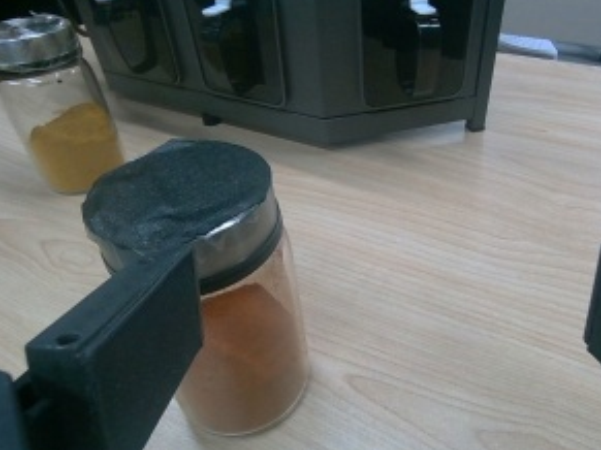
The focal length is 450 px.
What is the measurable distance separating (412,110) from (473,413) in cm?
21.7

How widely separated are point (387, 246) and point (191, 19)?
0.208m

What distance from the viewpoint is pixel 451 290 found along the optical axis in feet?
0.693

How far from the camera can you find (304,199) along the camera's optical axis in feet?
0.955

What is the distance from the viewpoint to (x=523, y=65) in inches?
17.24

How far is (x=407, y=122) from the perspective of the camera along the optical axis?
0.320 meters

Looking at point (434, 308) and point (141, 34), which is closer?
point (434, 308)

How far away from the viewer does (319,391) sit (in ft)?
0.581

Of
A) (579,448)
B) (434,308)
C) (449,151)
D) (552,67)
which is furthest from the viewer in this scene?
(552,67)

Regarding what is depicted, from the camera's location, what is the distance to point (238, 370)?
0.141m

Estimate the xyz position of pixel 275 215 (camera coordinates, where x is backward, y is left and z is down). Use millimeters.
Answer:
(-124, 6, -2)

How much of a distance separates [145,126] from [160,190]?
0.311m

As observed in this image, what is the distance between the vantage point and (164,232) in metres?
0.109

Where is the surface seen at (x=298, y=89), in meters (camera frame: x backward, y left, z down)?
(-0.303, 0.000, -0.090)

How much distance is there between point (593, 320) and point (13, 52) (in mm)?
287

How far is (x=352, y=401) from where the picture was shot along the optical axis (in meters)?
0.172

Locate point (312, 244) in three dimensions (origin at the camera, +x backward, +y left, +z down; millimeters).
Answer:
(-253, -8, 11)

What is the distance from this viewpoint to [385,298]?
213mm

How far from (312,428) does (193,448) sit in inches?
1.70

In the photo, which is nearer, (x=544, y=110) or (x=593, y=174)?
(x=593, y=174)

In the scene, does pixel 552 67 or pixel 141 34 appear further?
pixel 552 67

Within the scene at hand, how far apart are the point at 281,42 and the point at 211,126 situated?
122mm

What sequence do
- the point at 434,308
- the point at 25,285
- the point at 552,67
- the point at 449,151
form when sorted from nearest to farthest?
the point at 434,308, the point at 25,285, the point at 449,151, the point at 552,67
